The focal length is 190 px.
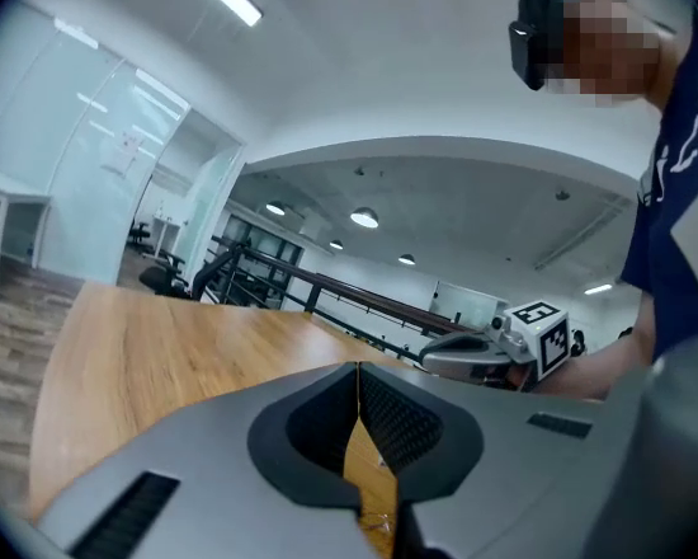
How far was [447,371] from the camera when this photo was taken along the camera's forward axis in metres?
0.196

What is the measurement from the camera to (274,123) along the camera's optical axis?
7.968 ft

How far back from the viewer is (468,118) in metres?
0.986

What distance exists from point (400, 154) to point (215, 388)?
180.4 centimetres

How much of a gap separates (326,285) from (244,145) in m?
2.593

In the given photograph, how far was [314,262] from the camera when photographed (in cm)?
703.4

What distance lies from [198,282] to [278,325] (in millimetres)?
1520

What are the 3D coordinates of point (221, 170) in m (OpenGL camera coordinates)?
(-1.923, 1.604, -2.341)

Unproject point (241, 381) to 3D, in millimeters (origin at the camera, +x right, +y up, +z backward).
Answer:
(-222, -212, -345)

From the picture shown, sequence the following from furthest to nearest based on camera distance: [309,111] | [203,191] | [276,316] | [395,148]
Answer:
[203,191] > [309,111] > [395,148] > [276,316]

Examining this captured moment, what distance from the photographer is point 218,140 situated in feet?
7.219

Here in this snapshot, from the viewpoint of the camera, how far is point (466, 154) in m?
1.104

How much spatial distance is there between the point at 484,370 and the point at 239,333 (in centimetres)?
61.1

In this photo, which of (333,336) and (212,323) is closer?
(212,323)

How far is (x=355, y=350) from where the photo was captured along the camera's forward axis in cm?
79.2

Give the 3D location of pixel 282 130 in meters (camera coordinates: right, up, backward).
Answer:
(-0.952, 2.079, -2.198)

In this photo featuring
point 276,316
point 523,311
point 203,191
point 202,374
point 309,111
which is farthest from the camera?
point 203,191

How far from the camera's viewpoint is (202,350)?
0.381 m

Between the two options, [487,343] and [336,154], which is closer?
[487,343]

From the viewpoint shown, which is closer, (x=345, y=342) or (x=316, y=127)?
(x=345, y=342)

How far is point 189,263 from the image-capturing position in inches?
87.86

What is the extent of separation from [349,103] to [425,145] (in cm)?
117.7

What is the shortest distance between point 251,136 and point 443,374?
3.447 m
